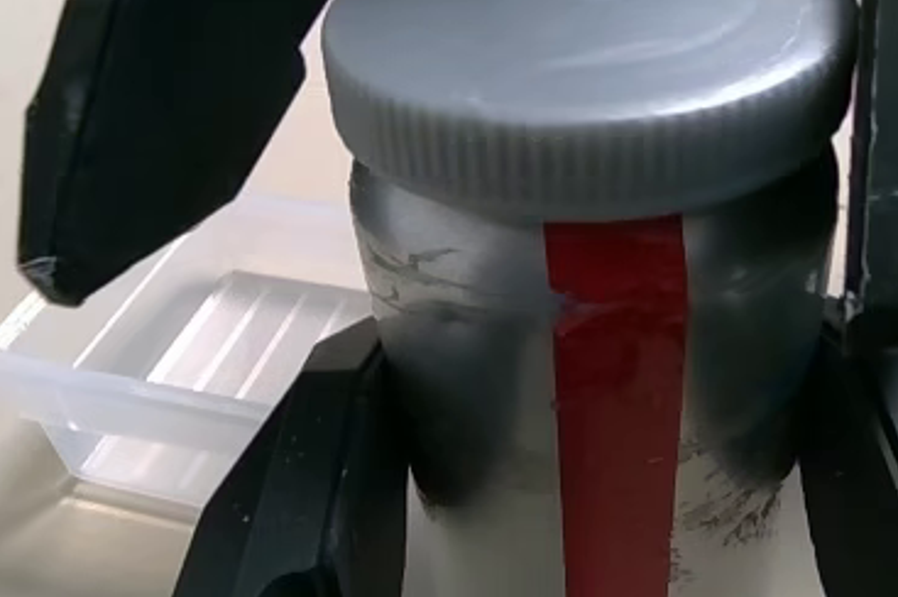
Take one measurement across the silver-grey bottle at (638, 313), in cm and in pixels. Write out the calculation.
Physical size ≈ 4.7 cm
Edges: (368, 285), (816, 332)
Size in the image = sqrt((816 - 368)^2 + (332 - 285)^2) = 450 px
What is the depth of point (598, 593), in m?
0.107
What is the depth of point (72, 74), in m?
0.114
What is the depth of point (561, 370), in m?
0.091
